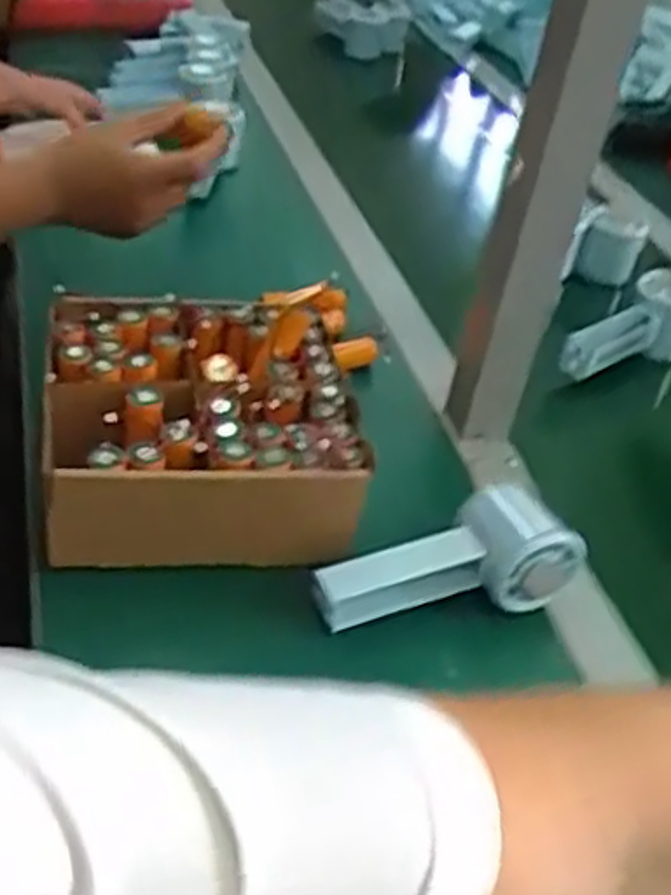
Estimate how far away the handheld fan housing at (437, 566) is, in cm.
60.4
